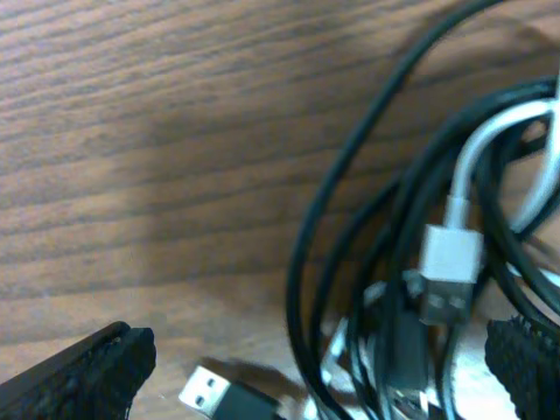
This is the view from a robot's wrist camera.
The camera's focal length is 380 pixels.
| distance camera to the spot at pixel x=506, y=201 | 0.111m. |
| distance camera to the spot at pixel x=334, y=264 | 0.120m. |
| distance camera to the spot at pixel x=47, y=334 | 0.140m. |
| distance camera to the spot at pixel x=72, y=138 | 0.139m. |
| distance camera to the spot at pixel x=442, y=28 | 0.114m. |
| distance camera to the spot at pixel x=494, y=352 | 0.090m. |
